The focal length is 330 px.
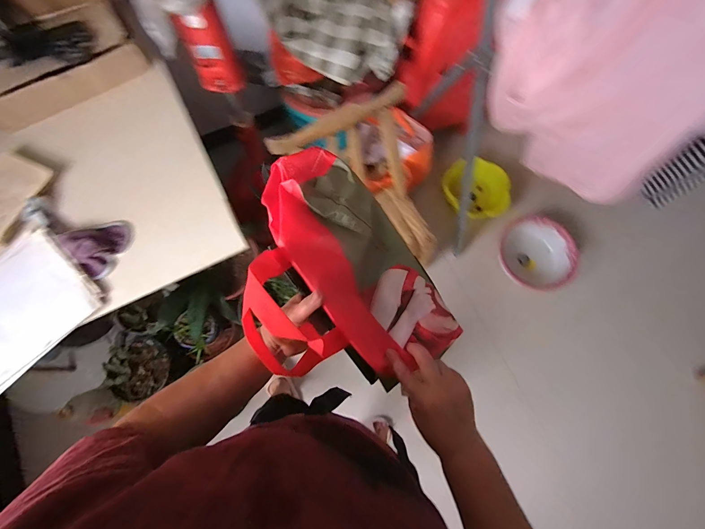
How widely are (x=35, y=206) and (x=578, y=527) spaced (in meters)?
2.480

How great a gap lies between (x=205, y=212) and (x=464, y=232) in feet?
3.253

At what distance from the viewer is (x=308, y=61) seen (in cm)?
93.2

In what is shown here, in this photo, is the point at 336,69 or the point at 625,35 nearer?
the point at 625,35

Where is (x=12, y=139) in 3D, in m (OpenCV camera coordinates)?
(-0.775, -0.286, 0.750)

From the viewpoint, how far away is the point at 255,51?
104.2 centimetres

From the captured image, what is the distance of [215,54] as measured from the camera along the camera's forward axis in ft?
2.365

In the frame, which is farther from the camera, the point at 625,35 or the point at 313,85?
the point at 313,85

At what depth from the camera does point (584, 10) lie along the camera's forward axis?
0.427 m

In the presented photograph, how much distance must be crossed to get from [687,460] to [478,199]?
137.1 centimetres

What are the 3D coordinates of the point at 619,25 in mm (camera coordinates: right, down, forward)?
(314, -281, 388)

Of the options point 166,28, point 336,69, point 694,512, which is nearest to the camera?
point 166,28

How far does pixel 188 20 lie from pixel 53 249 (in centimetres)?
53.5

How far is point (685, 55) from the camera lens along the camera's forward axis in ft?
1.105

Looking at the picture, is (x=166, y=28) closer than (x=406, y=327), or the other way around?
(x=406, y=327)

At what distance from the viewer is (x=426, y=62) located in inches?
42.57

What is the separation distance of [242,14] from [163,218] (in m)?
0.688

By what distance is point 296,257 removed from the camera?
410 millimetres

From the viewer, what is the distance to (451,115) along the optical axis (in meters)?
1.204

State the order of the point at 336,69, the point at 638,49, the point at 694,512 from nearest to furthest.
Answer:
the point at 638,49
the point at 336,69
the point at 694,512

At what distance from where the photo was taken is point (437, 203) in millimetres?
1436

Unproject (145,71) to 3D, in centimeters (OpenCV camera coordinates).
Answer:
(-51.7, -48.1, 82.2)

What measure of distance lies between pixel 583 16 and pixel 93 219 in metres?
0.940
